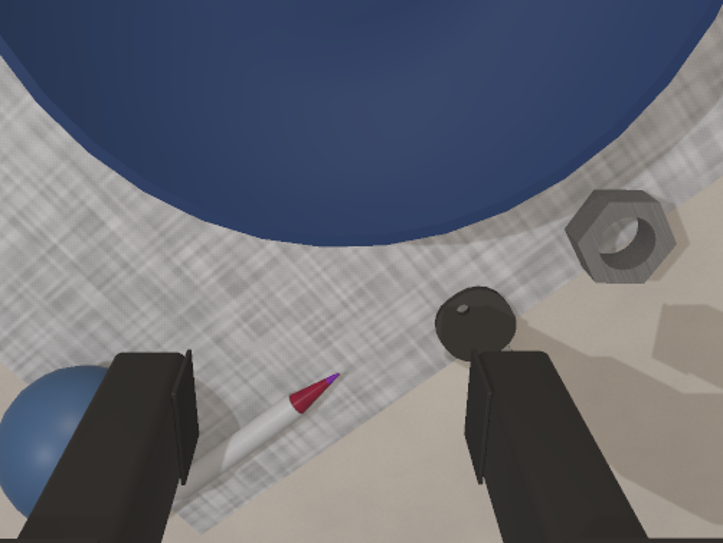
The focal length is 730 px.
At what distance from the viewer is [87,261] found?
0.754 feet

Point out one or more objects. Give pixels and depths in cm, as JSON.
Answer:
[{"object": "pen", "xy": [249, 438], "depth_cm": 24.8}, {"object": "nut", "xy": [637, 252], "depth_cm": 22.9}, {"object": "key", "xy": [475, 323], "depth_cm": 24.1}]

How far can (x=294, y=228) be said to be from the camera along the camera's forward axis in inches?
7.40

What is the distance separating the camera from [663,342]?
250 mm

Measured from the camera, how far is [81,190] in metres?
0.221

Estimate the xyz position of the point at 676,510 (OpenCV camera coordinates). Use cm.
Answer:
(11.8, 9.0, 27.8)

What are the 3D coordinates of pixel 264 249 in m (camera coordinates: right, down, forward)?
(-0.031, -0.007, 0.231)

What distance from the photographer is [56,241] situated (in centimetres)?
22.7

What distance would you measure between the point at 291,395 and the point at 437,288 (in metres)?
0.061

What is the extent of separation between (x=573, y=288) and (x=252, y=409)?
0.116 meters

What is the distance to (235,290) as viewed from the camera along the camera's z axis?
0.236 m

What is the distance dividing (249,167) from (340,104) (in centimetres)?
3.2

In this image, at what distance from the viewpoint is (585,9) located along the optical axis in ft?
0.626

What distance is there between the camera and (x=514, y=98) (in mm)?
197
